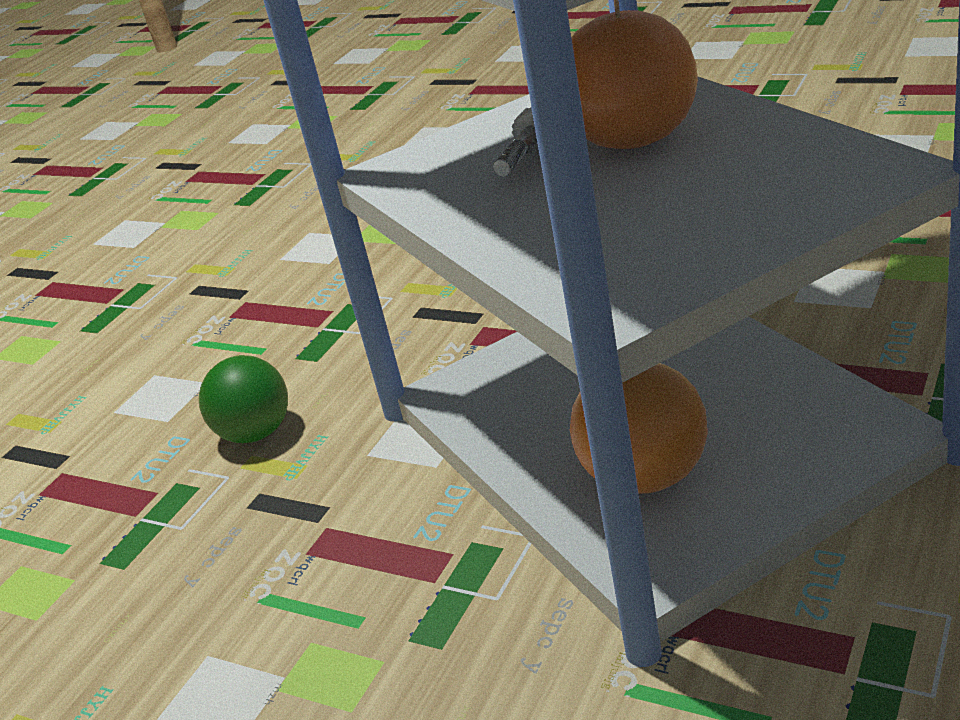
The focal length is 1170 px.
how far past the point at (478, 669) is the ball at pixel (243, 399), depth-wise
Measure in millimetres. Digits only.
=> 158
Quick one: how much further out is the point at (446, 359) than the point at (830, 221) (millimetres)? Digits only.
=> 282
Could you tell me how far apart the ball at pixel (243, 399) and the point at (736, 585) really are (millimetres)? Digits only.
=> 324
which is deeper the point at (502, 431) or the point at (736, 585)
=> point at (502, 431)
Given the point at (774, 473) and the point at (809, 102), return the one farther from the camera.
=> point at (809, 102)
Estimate the distance that separates the point at (809, 102) and the point at (830, 221). Measure in millimetres. Digits only.
=> 558
Estimate, in the real 3D scene, the distance from the point at (502, 431) to the point at (446, 359). Measure in millimetres. Digits only.
=> 120
